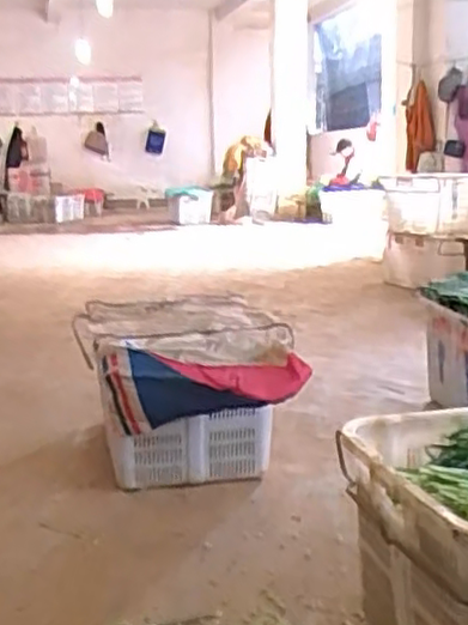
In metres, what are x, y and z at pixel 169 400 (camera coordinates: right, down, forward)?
(-0.159, 0.218, 1.969)

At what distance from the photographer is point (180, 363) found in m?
1.917

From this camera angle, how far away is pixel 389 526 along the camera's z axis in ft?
4.091

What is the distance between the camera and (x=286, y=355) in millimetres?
1945

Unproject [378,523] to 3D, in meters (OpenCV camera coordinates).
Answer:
(0.230, 0.338, 1.287)

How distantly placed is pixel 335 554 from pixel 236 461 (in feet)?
1.282

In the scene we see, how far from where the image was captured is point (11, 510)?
197.7 cm

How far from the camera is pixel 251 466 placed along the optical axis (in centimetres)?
201.6

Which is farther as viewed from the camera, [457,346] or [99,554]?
[457,346]

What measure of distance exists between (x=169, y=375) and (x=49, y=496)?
1.488 ft

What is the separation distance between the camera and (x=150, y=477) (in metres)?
2.061

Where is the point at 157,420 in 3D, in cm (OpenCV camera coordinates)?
(-19.2, 27.2, 200.1)

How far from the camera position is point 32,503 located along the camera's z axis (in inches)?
79.04

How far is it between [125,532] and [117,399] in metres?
0.324

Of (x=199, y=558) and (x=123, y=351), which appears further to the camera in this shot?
(x=123, y=351)

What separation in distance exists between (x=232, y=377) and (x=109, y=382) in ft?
0.987

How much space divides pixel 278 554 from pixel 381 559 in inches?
17.80

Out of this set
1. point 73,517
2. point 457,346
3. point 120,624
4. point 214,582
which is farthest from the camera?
point 457,346

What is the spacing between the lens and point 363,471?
51.28 inches

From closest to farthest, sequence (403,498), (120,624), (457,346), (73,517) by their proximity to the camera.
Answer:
1. (403,498)
2. (120,624)
3. (73,517)
4. (457,346)

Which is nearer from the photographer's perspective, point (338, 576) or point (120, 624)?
point (120, 624)

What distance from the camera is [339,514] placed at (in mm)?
1910

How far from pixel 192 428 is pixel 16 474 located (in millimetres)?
557
